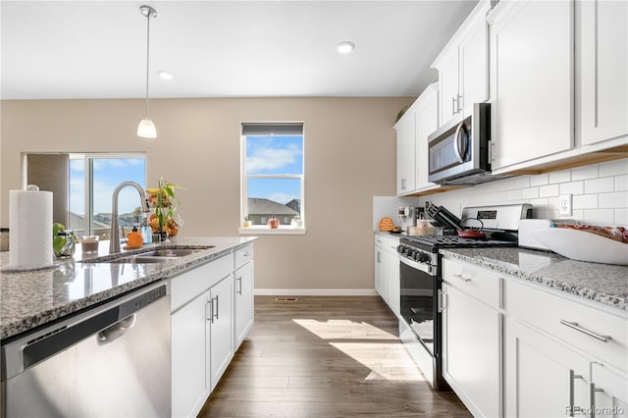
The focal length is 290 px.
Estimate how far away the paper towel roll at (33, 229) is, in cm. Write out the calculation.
Edges: (28, 188), (28, 269)
Real span ≈ 29.7 cm
Span in the image = 269 − 188 = 81 px
Depth = focal length × real span ÷ span in the image = 290 × 29.7 ÷ 81 = 106.3 cm
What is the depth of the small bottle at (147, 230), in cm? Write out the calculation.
Edges: (143, 217), (149, 244)
Real span ≈ 20.2 cm
Span in the image = √((149 − 143)² + (244 − 217)²) = 28 px
Depth = focal length × real span ÷ span in the image = 290 × 20.2 ÷ 28 = 209.2 cm
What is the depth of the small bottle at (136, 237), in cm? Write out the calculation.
Edges: (135, 226), (135, 249)
Real span ≈ 14.7 cm
Span in the image = 249 − 226 = 23 px
Depth = focal length × real span ÷ span in the image = 290 × 14.7 ÷ 23 = 185.3 cm
